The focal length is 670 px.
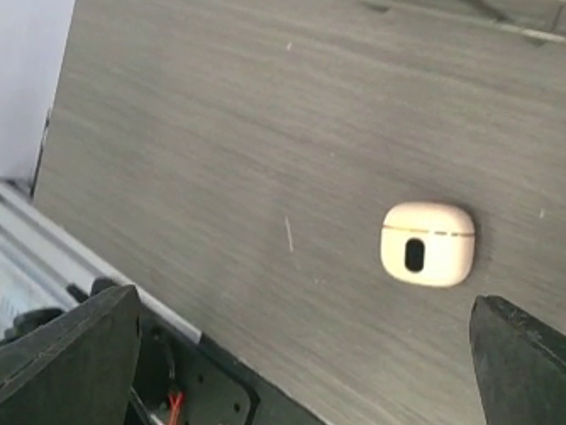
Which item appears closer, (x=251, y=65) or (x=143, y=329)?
(x=251, y=65)

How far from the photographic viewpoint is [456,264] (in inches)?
13.38

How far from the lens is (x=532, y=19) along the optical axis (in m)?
0.334

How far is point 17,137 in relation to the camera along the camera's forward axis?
70.2 cm

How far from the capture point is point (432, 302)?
36.8cm

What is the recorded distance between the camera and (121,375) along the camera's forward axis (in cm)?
13.8

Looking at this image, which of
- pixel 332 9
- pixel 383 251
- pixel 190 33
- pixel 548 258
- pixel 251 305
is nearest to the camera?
pixel 548 258

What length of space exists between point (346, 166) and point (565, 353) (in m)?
0.313

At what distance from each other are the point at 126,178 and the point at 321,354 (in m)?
0.236

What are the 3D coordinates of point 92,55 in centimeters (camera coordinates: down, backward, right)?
(-13.8, -59.0, -16.6)

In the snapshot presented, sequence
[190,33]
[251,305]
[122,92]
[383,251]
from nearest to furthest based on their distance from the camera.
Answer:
[383,251], [251,305], [190,33], [122,92]

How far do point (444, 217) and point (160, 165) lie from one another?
0.261m

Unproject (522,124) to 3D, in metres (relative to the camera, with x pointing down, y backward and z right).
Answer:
(-0.045, -0.337, 0.124)

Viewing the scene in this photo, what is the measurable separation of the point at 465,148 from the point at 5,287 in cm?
51.4

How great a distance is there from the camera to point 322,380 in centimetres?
41.8

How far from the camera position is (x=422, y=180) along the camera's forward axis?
37.4 cm

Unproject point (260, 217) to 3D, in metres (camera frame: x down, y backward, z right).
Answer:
(0.004, -0.456, -0.015)

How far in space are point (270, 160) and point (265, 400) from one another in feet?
0.536

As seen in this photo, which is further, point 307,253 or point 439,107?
point 307,253

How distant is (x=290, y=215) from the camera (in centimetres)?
43.8

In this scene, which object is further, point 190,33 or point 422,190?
point 190,33

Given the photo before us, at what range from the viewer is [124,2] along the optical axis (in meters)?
0.561

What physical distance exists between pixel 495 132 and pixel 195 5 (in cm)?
26.1
